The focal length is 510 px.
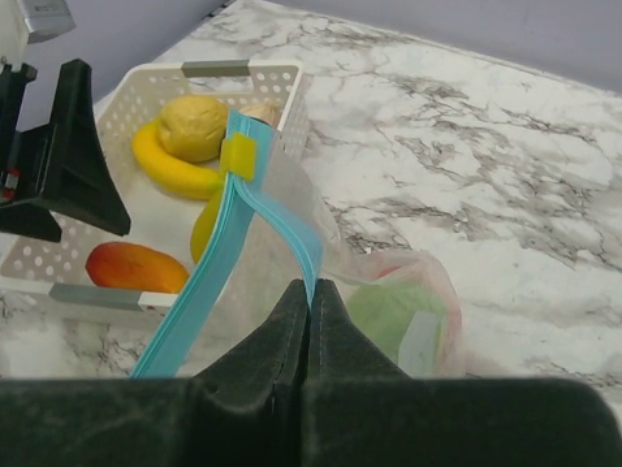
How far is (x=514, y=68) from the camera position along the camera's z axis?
587 millimetres

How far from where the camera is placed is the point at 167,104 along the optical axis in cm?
55.4

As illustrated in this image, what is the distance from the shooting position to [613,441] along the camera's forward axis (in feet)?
0.11

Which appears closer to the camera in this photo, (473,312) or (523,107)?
(473,312)

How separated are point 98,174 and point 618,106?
510mm

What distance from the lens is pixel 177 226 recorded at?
1.745ft

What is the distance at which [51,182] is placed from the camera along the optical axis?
0.32 meters

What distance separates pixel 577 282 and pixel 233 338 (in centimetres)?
29.1

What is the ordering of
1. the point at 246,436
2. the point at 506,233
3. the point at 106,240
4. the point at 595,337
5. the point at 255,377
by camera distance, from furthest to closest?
the point at 106,240
the point at 506,233
the point at 595,337
the point at 255,377
the point at 246,436

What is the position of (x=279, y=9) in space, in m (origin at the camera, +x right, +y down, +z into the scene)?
(-0.048, -0.339, 0.768)

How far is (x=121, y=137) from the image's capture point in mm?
565

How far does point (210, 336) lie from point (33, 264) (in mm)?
172

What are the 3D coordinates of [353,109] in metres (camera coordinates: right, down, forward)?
(0.050, -0.145, 0.595)

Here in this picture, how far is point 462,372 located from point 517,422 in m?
0.38

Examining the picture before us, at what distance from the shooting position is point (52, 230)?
42.6cm

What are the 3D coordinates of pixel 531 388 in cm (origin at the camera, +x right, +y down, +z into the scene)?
(1.5, 1.1, 3.5)

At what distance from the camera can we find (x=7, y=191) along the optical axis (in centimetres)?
32.7

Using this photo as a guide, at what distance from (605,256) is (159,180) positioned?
436 millimetres

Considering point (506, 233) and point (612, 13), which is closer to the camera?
point (506, 233)

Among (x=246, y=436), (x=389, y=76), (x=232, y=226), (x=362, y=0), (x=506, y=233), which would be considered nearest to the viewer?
(x=246, y=436)

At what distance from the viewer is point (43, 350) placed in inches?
18.72

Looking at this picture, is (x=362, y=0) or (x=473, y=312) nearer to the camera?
(x=473, y=312)

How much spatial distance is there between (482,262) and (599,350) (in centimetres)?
11.4
